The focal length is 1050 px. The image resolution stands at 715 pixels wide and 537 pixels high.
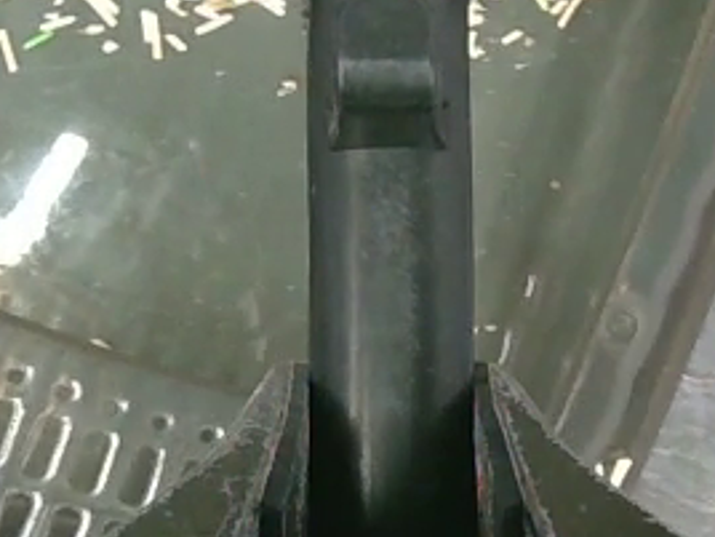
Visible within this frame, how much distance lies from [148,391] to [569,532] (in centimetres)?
13.9

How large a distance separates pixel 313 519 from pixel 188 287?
158mm

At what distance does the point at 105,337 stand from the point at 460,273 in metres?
0.17

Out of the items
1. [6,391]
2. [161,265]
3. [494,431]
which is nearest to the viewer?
[494,431]

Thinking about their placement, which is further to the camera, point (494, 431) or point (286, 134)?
point (286, 134)

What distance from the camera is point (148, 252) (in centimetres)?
28.2

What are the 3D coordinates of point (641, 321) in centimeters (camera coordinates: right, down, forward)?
(5.7, 1.1, 20.6)

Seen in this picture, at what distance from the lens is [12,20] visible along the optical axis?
11.02 inches

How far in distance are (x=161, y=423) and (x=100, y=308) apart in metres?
0.08

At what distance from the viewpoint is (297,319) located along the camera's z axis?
284 mm

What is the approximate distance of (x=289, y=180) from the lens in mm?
284

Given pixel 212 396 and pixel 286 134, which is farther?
pixel 286 134

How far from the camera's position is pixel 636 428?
209 mm

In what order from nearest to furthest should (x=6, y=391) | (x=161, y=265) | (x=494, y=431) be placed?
(x=494, y=431), (x=6, y=391), (x=161, y=265)

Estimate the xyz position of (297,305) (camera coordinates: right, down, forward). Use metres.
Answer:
(-0.016, 0.010, 0.284)

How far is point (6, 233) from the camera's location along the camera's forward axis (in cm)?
28.0

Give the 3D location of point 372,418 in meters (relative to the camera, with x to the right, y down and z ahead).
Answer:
(0.002, 0.019, 0.131)

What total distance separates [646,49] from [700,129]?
0.09 metres

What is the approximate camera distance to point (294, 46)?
284 mm

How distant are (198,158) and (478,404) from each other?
167 millimetres

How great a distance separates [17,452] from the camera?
210 mm

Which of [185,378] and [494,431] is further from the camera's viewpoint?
[185,378]

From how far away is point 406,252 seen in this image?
0.438 feet
